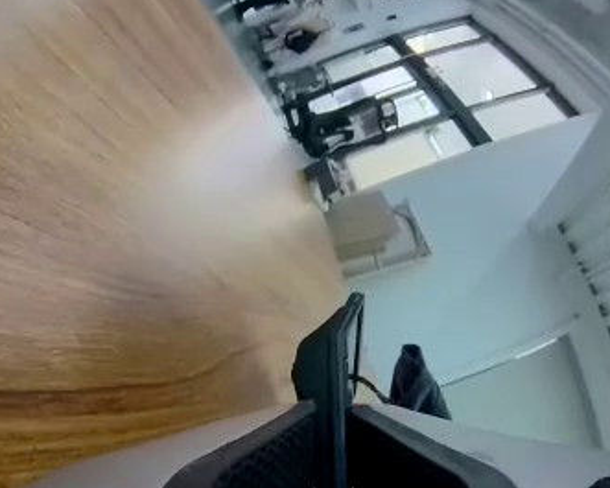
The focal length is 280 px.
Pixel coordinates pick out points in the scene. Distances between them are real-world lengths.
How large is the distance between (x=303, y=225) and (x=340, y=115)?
1.75 metres

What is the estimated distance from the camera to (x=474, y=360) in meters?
2.19

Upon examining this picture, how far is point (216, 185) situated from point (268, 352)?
0.17 metres

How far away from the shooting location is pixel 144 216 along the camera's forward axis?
0.526 feet

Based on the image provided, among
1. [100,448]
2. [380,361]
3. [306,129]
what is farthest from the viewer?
[380,361]

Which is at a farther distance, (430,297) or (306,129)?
(430,297)

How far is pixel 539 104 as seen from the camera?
298.7cm

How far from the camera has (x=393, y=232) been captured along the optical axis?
8.685ft

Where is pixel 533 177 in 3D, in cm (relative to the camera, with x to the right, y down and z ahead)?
(246.1, -77.5, 247.2)

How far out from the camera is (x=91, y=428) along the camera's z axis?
7.9cm

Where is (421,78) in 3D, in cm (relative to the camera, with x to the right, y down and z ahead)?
(166.7, -249.0, 364.4)

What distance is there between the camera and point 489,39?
358.1cm

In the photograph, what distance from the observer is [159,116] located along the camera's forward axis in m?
0.21

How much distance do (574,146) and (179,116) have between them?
4.04m

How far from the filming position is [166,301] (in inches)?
5.98

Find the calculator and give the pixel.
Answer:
[332,426]

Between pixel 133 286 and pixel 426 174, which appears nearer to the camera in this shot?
pixel 133 286

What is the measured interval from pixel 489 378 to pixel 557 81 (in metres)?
4.19
